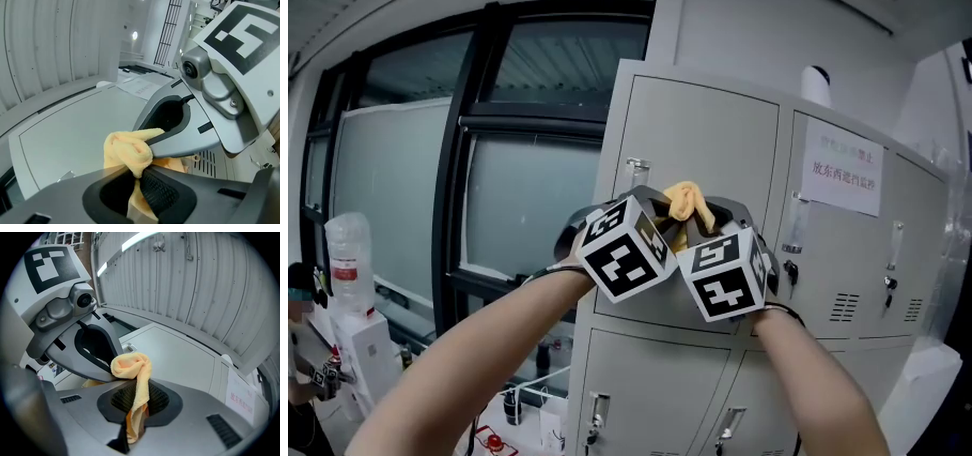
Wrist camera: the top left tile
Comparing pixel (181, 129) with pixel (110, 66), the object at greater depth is pixel (110, 66).
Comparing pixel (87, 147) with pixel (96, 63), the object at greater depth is pixel (96, 63).
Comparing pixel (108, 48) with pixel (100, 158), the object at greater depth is pixel (108, 48).
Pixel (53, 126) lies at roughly 14 centimeters from the camera.
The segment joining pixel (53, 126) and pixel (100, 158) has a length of 13 centimeters.
